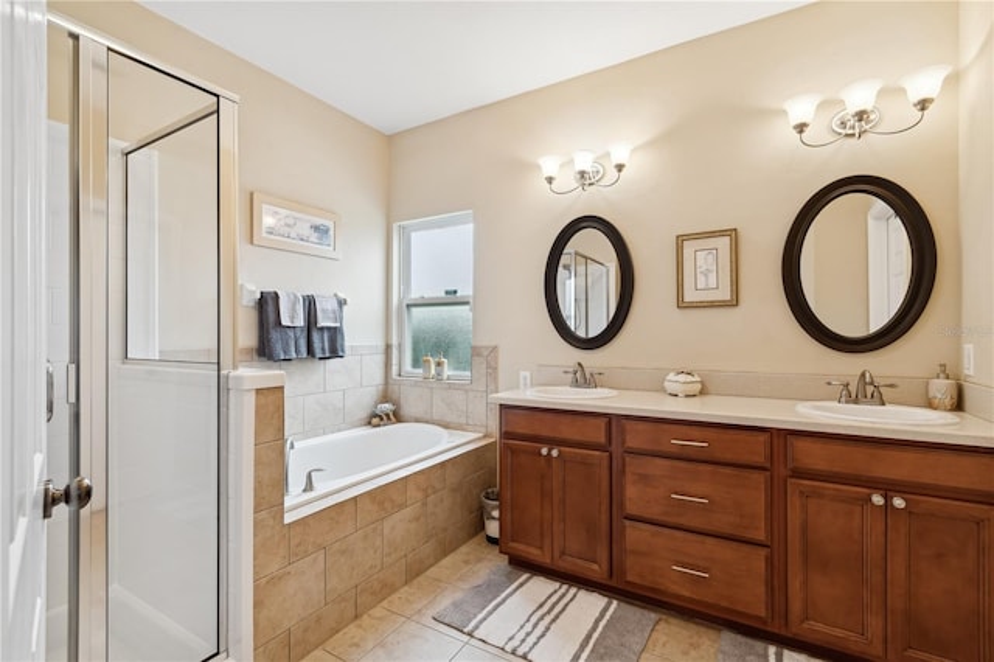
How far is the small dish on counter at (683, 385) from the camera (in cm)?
225.4
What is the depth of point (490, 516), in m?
2.656
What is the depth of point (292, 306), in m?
2.684
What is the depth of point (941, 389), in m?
1.817
